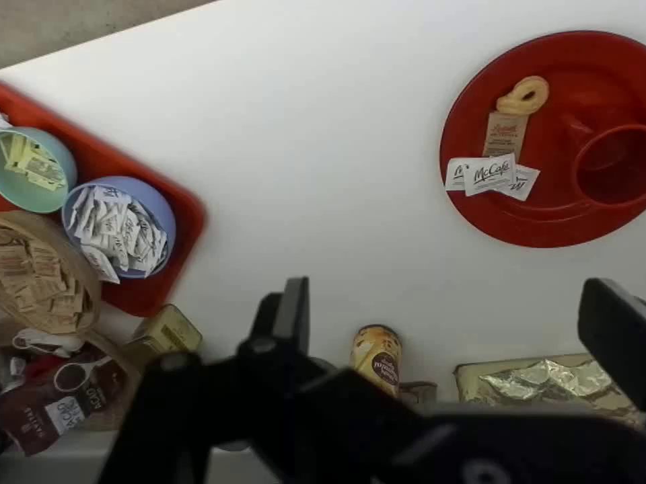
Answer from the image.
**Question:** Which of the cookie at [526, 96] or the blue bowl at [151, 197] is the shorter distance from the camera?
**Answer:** the cookie

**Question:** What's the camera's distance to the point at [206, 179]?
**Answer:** 681 millimeters

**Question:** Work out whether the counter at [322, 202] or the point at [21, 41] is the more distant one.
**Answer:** the point at [21, 41]

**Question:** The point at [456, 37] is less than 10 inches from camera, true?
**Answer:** no

